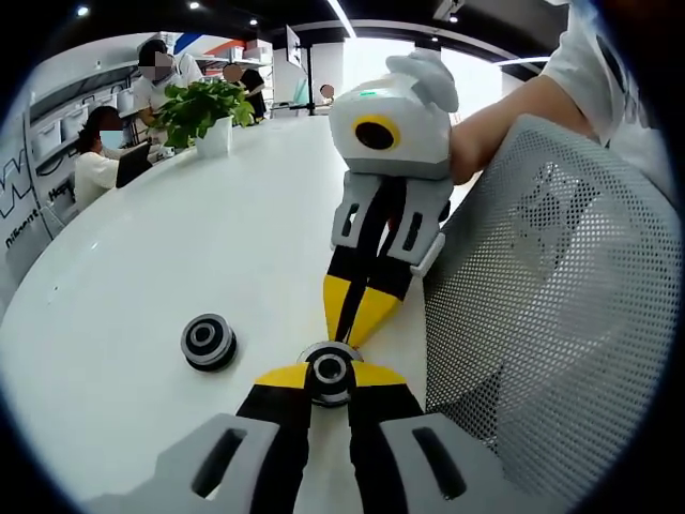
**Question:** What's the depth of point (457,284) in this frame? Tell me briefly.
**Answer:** The distance between the lens and point (457,284) is 7.4 inches.

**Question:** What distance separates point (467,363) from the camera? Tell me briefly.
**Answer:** Looking through the camera, point (467,363) is about 5.4 inches away.

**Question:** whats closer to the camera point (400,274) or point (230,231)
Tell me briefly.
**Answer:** Of point (400,274) and point (230,231), nearest the camera position is point (400,274).

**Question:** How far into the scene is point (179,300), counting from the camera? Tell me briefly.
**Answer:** Along the camera's viewing axis, point (179,300) is 7.0 inches out.

